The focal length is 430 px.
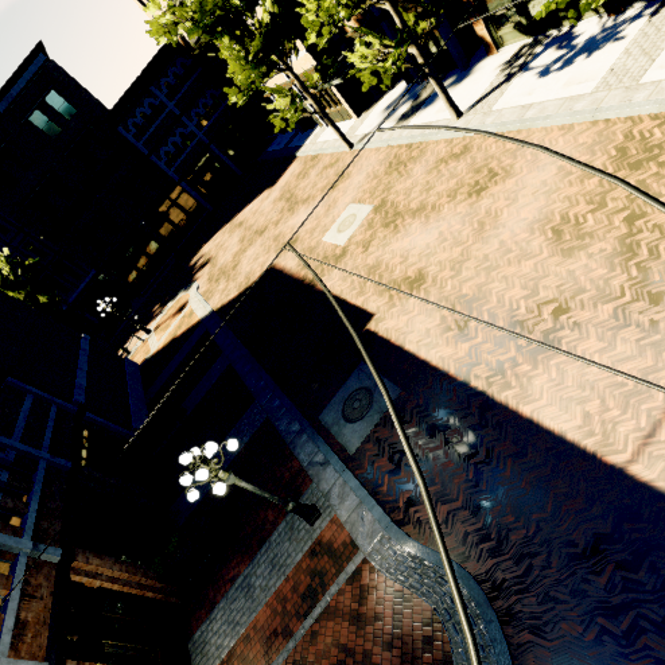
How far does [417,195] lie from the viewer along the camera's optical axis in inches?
617

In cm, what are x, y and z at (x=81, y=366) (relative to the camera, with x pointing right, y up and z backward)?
(-1208, -175, -2114)

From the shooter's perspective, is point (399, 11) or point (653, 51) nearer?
point (653, 51)

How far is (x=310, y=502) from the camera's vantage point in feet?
34.0

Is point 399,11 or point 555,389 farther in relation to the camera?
point 399,11

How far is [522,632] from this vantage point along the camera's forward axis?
6087 mm

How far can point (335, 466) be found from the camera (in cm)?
1047

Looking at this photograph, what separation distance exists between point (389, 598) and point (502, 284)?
7328mm

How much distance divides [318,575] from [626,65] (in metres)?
15.0

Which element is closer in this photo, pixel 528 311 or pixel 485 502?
pixel 485 502

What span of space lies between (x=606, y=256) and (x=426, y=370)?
14.8 ft

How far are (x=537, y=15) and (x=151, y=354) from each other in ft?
80.1

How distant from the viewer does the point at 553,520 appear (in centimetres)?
667

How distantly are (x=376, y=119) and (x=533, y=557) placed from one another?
2175cm

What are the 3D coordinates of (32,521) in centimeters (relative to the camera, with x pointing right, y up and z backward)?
(-738, -472, -1059)

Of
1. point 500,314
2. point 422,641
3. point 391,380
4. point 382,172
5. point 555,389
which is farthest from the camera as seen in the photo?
point 382,172

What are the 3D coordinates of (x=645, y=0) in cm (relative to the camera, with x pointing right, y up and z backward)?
(898, 942, -1269)

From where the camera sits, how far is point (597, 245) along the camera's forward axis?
9.19 m

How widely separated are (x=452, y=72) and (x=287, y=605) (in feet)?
69.2

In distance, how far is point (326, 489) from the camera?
404 inches

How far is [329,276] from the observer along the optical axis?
16.8 metres

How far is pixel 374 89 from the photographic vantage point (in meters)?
24.4

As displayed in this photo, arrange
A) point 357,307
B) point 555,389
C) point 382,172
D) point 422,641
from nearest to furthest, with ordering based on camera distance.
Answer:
1. point 422,641
2. point 555,389
3. point 357,307
4. point 382,172
